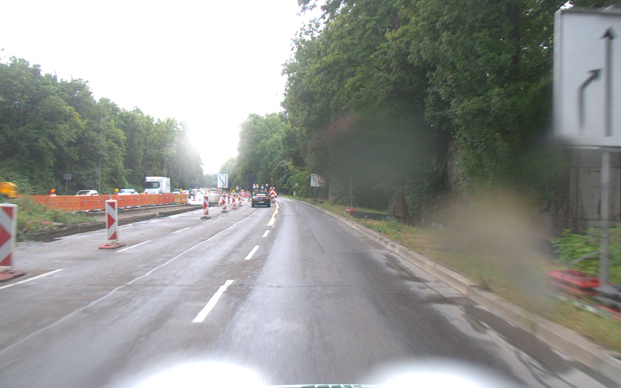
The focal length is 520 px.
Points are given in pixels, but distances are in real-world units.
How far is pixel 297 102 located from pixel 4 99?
29631 mm

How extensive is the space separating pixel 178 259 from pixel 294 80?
42.1 m

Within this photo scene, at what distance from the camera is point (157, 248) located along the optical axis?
1430 centimetres

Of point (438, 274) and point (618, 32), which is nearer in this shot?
point (618, 32)

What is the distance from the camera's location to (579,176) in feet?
53.4

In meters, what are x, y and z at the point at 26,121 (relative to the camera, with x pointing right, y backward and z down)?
(-31.17, -56.23, -7.15)

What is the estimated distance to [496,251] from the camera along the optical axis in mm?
13638

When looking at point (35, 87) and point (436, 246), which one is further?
point (35, 87)

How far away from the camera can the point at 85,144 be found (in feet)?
203

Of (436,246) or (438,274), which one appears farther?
(436,246)

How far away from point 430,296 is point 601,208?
10.8 m

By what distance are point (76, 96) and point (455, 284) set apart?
62.8 metres

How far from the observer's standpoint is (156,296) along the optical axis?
25.6 ft

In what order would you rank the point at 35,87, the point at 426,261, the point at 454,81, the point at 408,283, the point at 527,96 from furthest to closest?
the point at 35,87
the point at 454,81
the point at 527,96
the point at 426,261
the point at 408,283

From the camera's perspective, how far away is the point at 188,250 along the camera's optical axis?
13.8 meters

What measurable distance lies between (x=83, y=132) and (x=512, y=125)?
5824 cm

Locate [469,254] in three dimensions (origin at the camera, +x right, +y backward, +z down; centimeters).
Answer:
(335, -1134, 132)

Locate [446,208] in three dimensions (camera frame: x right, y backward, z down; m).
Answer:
(5.82, -23.14, 0.72)

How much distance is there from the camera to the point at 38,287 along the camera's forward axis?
8.39 meters

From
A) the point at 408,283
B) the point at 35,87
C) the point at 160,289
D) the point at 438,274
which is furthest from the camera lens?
the point at 35,87

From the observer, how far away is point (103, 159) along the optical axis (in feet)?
220

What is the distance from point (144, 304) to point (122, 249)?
759 cm

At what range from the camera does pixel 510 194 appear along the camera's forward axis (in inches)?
542
